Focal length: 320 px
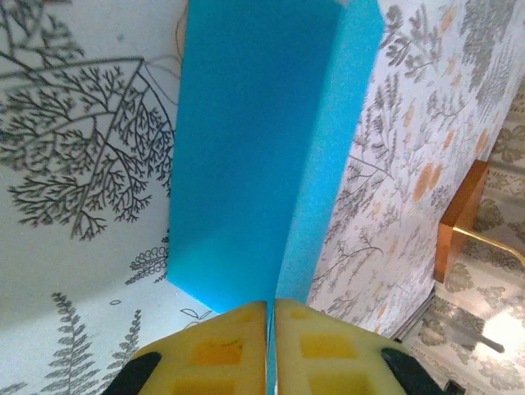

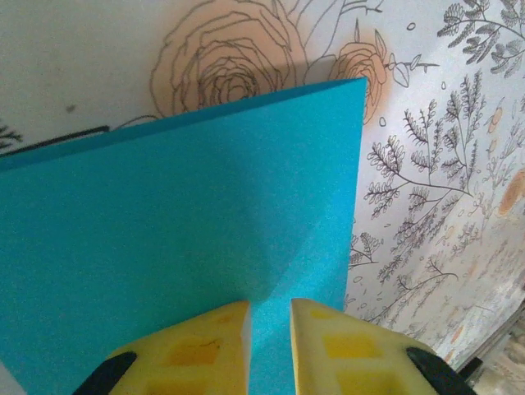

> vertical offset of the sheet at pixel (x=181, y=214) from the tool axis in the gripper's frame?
39 mm up
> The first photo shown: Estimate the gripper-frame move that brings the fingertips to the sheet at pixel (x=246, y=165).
7 mm to the left, 43 mm up, 11 mm forward
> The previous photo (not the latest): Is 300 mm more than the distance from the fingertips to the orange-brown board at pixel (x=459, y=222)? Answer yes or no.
no
